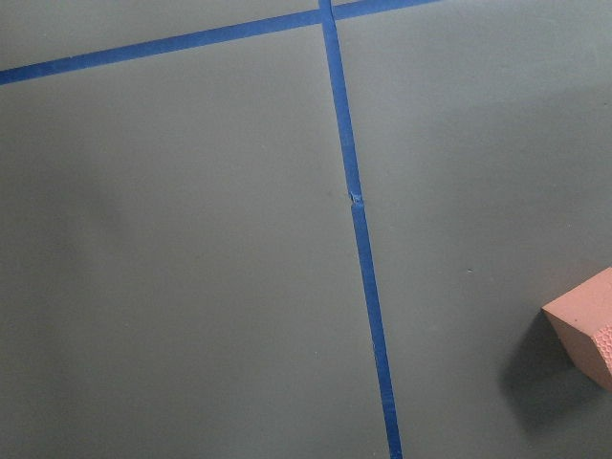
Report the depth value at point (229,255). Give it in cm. It's about 34.1 centimetres away.
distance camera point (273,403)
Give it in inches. 14.1 inches.
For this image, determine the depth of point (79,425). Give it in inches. 14.3 inches from the camera.
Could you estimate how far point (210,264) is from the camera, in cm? That's 34.2 centimetres.
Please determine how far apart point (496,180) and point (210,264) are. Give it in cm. It's about 22.5 centimetres.
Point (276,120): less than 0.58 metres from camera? Yep
